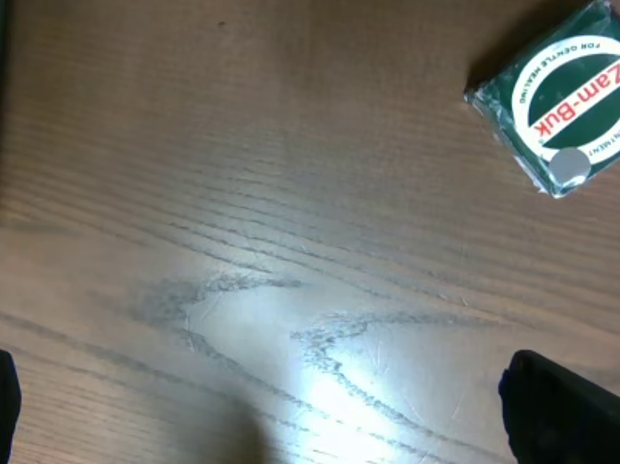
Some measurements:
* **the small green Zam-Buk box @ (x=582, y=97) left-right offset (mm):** right: 142
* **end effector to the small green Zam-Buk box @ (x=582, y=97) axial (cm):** 14
